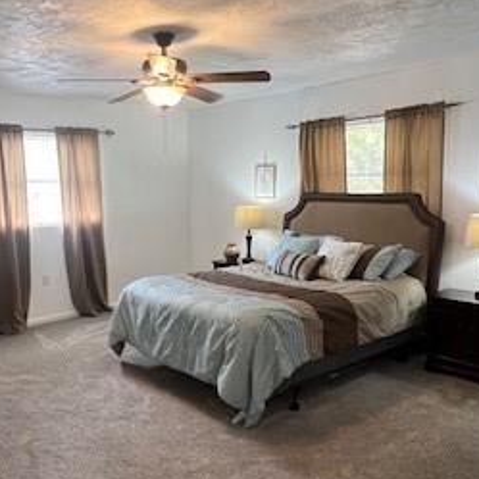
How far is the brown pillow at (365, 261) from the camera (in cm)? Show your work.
Edges: (373, 245), (353, 280)
Real span ≈ 34.9 cm
Span in the image = √((373 − 353)² + (280 − 245)²) = 40 px
Focal length ≈ 530 px
Distance from the camera = focal length × real span ÷ span in the image = 530 × 34.9 ÷ 40 = 462.4 cm
